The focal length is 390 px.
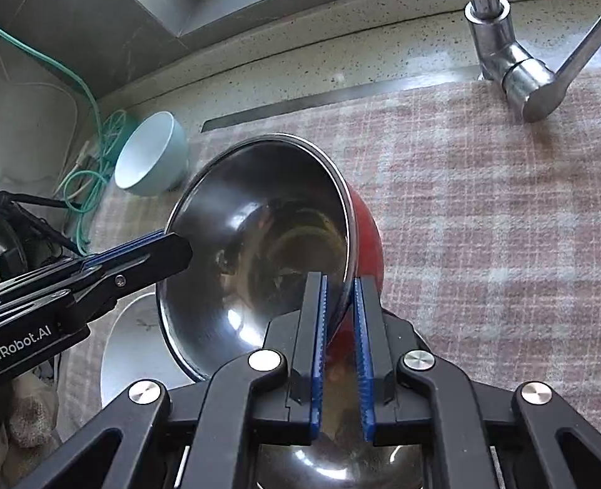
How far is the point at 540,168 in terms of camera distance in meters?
0.239

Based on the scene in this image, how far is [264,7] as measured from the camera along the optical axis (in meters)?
0.430

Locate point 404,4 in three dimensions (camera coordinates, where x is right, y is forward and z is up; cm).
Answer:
(11.7, 36.9, 27.2)

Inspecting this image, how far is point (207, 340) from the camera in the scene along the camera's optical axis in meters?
0.181

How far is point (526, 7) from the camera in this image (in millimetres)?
308

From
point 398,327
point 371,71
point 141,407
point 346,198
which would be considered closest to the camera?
point 141,407

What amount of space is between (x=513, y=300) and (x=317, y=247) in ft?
0.489

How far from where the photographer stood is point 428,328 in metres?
0.257

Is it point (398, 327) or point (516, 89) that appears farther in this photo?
point (516, 89)

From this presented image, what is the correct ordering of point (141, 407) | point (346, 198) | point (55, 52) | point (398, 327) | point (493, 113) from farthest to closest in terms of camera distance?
1. point (55, 52)
2. point (493, 113)
3. point (346, 198)
4. point (398, 327)
5. point (141, 407)

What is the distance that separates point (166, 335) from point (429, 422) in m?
0.134

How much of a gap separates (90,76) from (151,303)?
0.556m

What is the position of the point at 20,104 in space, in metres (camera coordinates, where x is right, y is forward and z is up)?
(-0.575, 0.591, 0.251)

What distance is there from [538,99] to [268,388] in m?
0.262

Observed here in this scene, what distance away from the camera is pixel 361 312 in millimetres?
102

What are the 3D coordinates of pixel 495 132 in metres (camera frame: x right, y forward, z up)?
(0.154, 0.267, 0.085)

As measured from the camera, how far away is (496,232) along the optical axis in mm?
249

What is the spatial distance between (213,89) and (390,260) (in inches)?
16.41

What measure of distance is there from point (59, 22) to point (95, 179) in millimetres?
298

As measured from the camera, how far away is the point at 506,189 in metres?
0.252

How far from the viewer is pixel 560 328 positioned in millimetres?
207

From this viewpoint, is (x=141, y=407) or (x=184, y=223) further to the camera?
(x=184, y=223)

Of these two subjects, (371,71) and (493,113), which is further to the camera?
(371,71)
